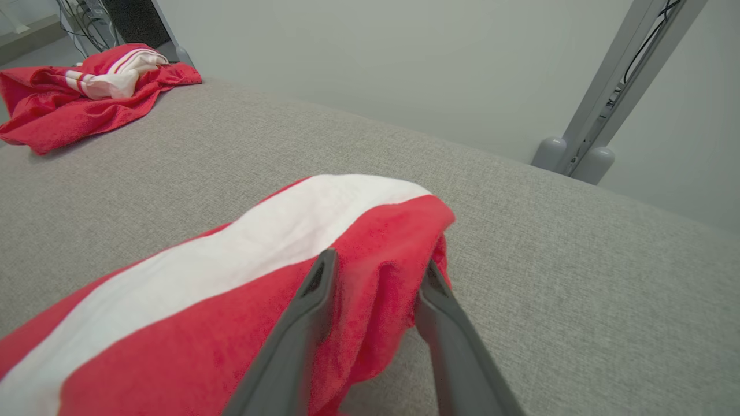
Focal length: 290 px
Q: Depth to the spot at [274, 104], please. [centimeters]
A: roughly 33.2 cm
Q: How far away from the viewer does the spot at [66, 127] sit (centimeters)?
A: roughly 26.6 cm
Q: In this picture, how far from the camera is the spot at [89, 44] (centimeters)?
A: roughly 133.7 cm
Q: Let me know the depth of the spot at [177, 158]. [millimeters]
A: roughly 255 mm
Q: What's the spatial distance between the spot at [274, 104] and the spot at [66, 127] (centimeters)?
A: roughly 20.3 cm
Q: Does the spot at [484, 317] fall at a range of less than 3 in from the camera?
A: nope
